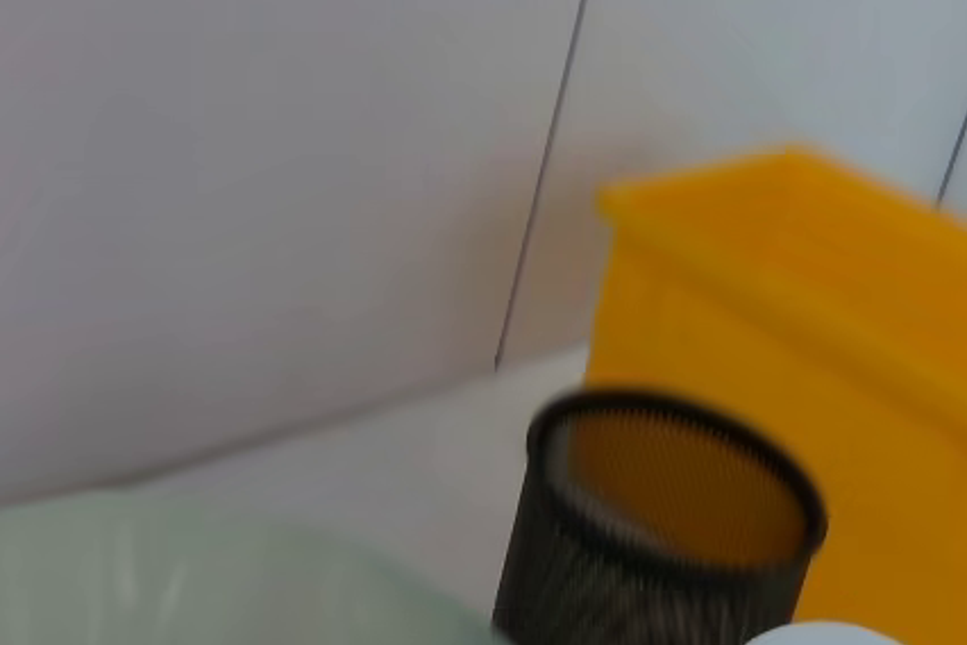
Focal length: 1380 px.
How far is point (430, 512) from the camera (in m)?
0.505
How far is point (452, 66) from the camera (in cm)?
52.5
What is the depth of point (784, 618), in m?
0.370
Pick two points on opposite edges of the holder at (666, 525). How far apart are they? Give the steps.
Physical size ≈ 7.6 cm
Edge pixels: (517, 512), (807, 570)
Size in pixels = √((807 - 517)² + (570 - 512)²) = 296 px
